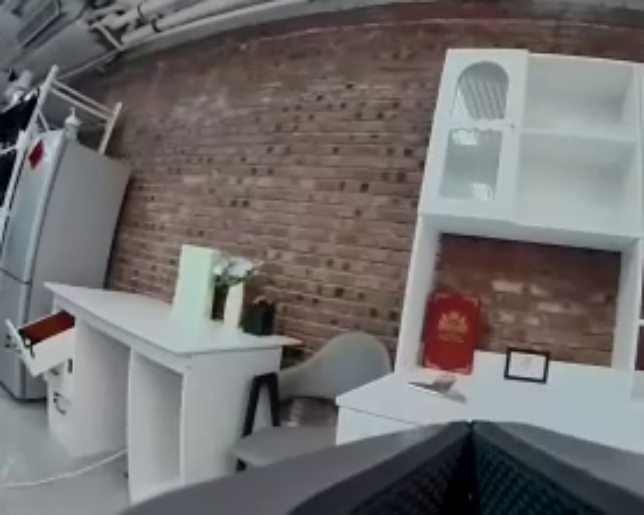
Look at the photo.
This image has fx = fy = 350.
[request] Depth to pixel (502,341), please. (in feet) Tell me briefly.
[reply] The depth is 3.8 feet.
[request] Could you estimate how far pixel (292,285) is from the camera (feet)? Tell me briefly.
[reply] Maybe 5.5 feet.
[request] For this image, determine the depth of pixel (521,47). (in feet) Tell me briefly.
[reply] Approximately 4.4 feet.
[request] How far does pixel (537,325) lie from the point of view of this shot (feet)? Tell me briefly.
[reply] Somewhere near 3.6 feet.
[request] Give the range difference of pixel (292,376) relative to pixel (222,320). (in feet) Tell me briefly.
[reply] About -1.2 feet.
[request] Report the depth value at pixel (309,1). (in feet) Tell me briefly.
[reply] The camera is 6.2 feet from pixel (309,1).
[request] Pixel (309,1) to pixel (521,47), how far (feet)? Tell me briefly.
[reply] 4.2 feet
